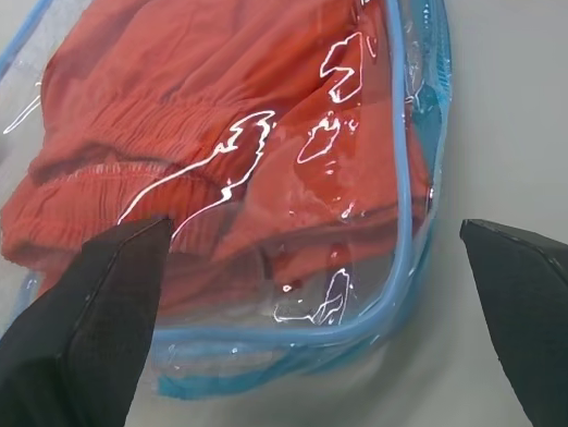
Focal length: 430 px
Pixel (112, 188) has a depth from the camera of 13.2 cm.
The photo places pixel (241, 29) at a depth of 16.1 cm.
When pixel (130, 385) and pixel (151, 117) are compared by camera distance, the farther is pixel (151, 117).
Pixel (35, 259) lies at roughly 13.7 cm from the camera.
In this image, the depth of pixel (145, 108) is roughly 14.9 cm.
